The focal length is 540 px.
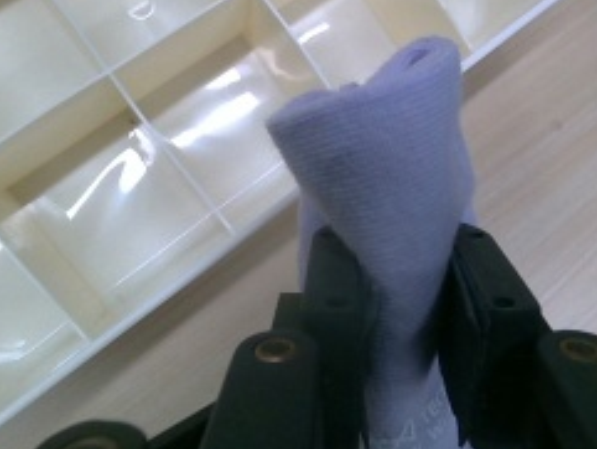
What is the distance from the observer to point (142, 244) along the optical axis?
8.76 inches

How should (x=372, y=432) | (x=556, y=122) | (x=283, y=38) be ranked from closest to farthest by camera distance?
(x=372, y=432), (x=283, y=38), (x=556, y=122)

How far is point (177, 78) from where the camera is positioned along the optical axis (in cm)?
22.7

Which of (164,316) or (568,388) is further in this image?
(164,316)

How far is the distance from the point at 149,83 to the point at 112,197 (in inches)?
1.87

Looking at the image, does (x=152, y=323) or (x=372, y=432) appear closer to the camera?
(x=372, y=432)

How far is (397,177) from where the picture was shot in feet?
0.260

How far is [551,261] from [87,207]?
0.711ft

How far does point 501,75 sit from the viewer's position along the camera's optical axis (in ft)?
0.847

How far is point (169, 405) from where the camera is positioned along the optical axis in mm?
226

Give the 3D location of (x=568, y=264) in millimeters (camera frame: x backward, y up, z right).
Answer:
(-264, -20, 139)

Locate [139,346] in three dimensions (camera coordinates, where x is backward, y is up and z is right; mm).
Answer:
(-224, -50, -64)

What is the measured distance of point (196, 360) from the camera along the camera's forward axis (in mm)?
228

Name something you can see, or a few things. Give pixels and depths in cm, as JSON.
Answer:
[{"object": "rolled lilac cloth", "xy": [390, 182], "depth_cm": 8.0}]

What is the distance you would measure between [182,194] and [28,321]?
7.6cm

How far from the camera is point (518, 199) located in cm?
25.9

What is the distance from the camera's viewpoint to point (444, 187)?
8.4cm
